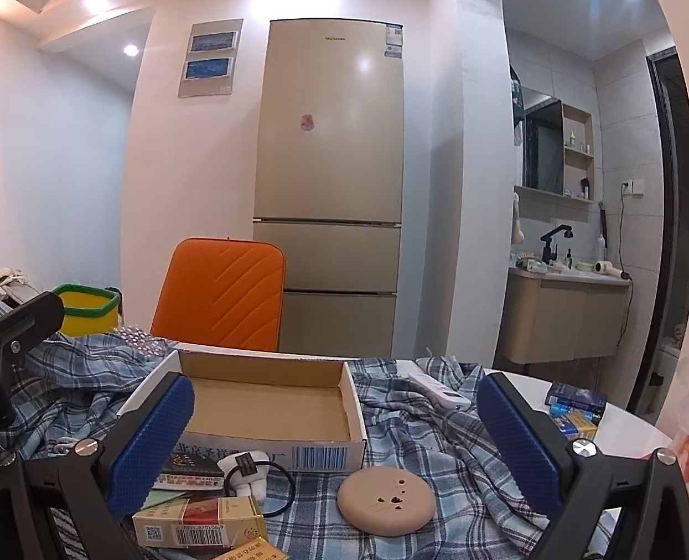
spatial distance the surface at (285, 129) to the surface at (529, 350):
134 cm.
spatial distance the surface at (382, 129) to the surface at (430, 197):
60 cm.
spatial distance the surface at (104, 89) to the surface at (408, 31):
289 cm.
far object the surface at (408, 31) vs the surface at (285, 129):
The surface at (408, 31).
